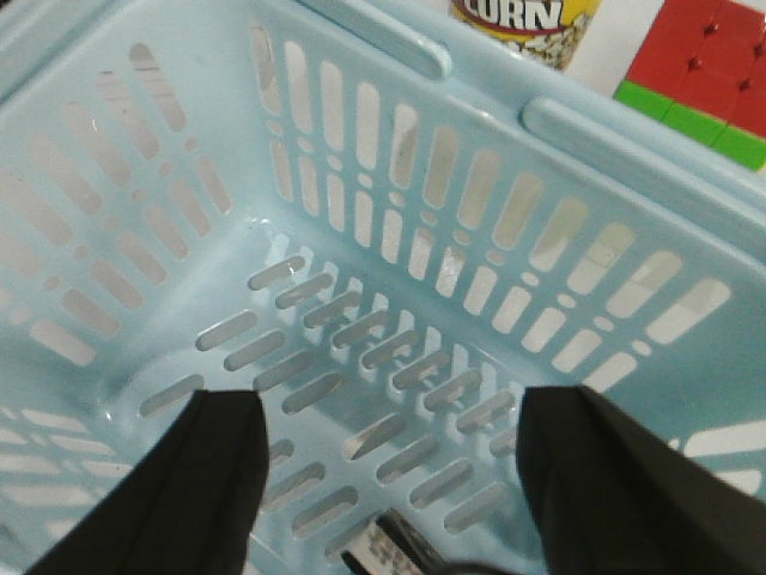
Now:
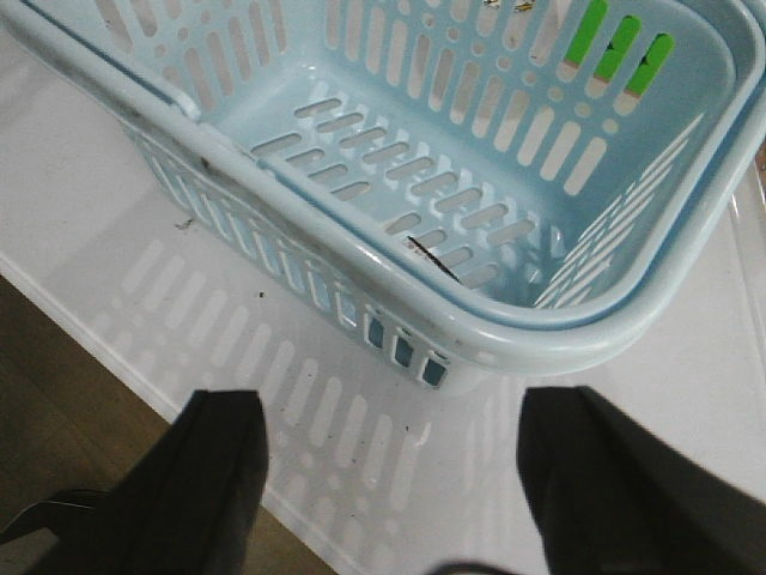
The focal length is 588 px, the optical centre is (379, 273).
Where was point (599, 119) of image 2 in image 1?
[626, 337]
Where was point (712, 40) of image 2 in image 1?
out of view
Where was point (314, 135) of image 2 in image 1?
[271, 314]
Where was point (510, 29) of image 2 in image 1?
[501, 229]
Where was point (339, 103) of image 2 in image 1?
[302, 263]
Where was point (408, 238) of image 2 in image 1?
[388, 456]
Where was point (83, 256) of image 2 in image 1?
out of view
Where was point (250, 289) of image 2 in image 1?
hidden
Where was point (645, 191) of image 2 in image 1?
hidden
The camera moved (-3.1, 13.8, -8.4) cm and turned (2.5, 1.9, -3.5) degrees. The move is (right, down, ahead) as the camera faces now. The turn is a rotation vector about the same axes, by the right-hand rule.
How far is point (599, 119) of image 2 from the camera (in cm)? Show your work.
In image 1: (626, 337)
Lens distortion: small
Corrected for the turn = (626, 337) rotated by (-2.5, -1.9, 3.5) degrees = (600, 376)
Parallax in y = 376 − 119 = 257 px
Pixels from centre = 376 − 273 = 103 px
Depth = (focal length × move down − pixels from centre × move ahead) / parallax = (588 × 13.8 − 103 × (-8.4)) / 257 = (8114.4 − (-865.2)) / 257 = 8979.6 / 257 = 34.9 cm
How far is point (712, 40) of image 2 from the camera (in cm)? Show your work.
In image 1: out of view, so can't triangulate
Depth by eye ≈ 28.1 cm
